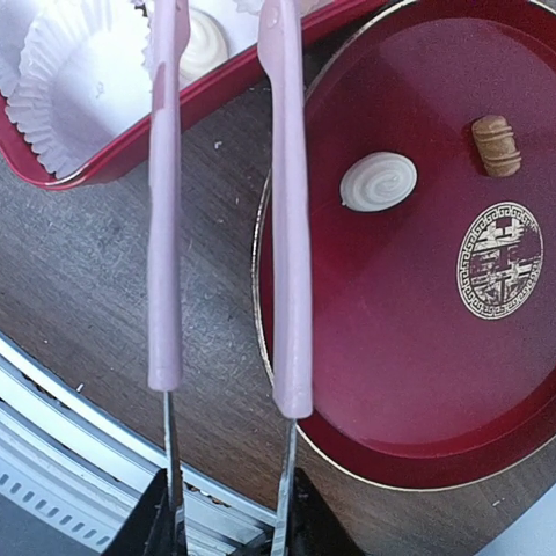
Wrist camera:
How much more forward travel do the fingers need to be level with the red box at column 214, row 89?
8.3 centimeters.

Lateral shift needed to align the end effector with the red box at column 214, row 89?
0.6 centimeters left.

